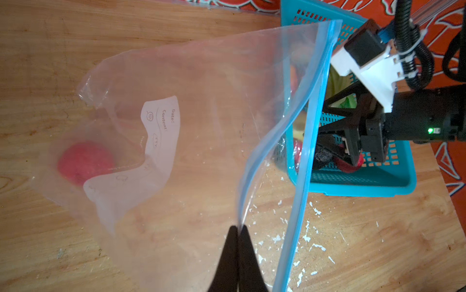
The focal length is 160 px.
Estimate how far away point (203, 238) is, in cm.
28.4
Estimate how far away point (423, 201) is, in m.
0.435
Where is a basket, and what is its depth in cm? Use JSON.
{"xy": [387, 179], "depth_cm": 31.4}
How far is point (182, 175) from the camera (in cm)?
29.8
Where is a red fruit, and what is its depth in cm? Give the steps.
Position in the image: (86, 161)
Opposite edges: (76, 143), (91, 177)
Span in the image = √((91 − 76)² + (177 − 143)²) = 37 px
True span ≈ 5.8 cm
Depth = focal length × true span ÷ span in the image = 160 × 5.8 ÷ 37 = 25.1 cm
